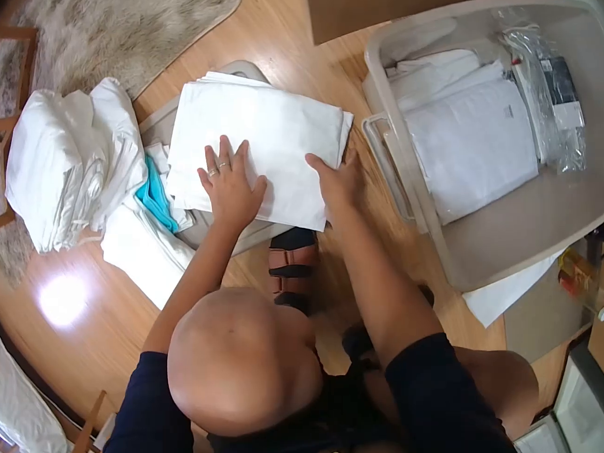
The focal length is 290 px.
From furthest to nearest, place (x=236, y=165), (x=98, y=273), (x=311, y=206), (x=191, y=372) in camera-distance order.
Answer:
(x=98, y=273)
(x=311, y=206)
(x=236, y=165)
(x=191, y=372)

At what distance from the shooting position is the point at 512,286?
557 millimetres

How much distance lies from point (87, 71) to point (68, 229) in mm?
369

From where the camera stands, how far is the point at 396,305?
299 mm

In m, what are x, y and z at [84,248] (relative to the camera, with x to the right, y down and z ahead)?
(-0.611, 0.050, 0.636)

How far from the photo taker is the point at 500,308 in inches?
22.84

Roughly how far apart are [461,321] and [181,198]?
2.287ft

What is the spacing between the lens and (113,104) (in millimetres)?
430

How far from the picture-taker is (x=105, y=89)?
43.6 cm

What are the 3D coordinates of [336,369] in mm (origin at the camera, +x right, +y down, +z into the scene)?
(71, 280, 513)

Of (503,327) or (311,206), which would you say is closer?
(311,206)

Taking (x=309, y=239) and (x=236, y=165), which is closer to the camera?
(x=236, y=165)

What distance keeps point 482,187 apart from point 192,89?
0.53 meters

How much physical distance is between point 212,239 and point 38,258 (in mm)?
825

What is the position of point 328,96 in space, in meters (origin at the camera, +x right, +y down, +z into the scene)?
(0.050, -0.234, 0.478)

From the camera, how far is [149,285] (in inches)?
25.54

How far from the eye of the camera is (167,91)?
19.15 inches

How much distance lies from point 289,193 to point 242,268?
0.747ft

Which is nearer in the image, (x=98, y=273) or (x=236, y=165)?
(x=236, y=165)

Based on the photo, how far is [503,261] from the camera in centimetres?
35.9

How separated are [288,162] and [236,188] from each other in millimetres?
103

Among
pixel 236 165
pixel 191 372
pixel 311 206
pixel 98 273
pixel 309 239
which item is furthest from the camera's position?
pixel 98 273

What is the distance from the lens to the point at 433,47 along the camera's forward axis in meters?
0.39
